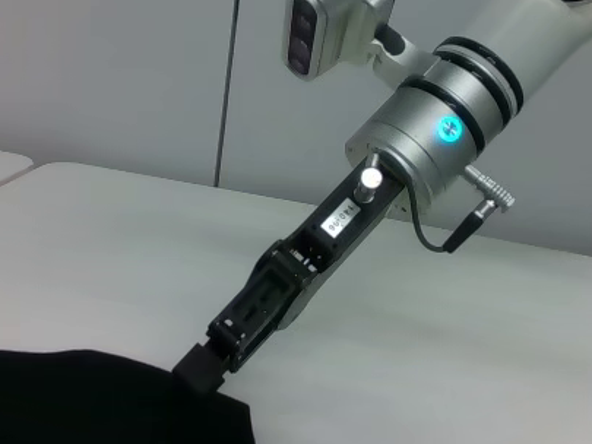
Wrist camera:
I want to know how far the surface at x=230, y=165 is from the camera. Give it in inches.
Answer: 33.5 in
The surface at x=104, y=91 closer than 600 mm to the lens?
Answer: no
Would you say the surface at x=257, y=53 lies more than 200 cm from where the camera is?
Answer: no
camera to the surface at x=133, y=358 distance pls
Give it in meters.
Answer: 0.496 m
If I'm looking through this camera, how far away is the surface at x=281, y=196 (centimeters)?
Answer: 85.0 cm
